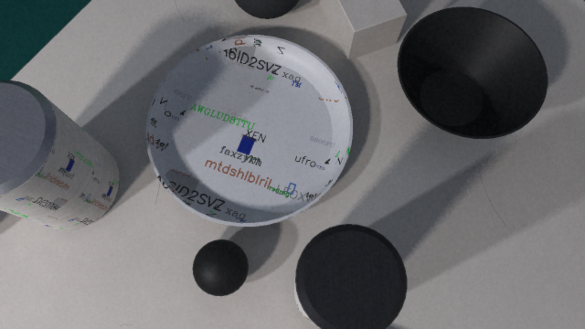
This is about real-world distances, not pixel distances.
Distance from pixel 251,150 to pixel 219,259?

3.9 inches.

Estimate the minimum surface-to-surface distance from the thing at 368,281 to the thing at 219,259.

1.3 inches.

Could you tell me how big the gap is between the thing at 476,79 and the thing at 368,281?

4.2 inches.

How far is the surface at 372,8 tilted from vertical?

90°.

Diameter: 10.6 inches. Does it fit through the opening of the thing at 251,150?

Nope.

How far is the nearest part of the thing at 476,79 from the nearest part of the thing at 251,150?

1.8 inches.

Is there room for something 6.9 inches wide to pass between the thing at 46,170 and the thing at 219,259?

Nope.

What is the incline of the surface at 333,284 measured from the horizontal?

0°.

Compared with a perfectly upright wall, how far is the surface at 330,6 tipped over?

0°.

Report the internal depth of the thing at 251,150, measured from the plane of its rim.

0.7 inches.

